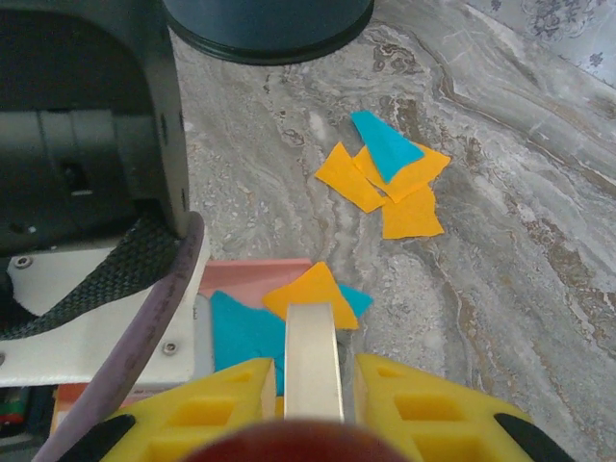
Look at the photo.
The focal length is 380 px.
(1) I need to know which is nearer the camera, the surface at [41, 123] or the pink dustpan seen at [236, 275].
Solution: The surface at [41, 123] is nearer the lens.
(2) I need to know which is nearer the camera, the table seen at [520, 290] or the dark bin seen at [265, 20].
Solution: The table is nearer the lens.
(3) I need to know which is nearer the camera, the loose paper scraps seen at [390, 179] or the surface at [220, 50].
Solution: The loose paper scraps seen at [390, 179] is nearer the lens.
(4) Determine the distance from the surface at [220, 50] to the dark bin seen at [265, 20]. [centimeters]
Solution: Estimated: 5.6 cm.
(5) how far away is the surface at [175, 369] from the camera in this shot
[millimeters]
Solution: Around 142 mm.
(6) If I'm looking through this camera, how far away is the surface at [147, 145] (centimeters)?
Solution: Somewhere near 6.8 cm.
